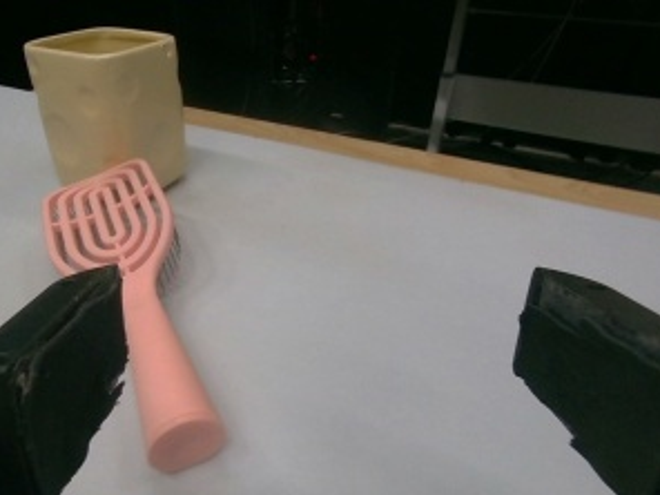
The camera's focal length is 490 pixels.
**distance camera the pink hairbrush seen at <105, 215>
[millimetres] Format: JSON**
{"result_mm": 291}

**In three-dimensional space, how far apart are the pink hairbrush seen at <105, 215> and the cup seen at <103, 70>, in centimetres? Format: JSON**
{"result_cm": 9.2}

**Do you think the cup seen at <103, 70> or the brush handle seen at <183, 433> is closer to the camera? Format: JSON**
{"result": "brush handle"}

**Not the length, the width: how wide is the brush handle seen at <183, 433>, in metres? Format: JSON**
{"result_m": 0.026}

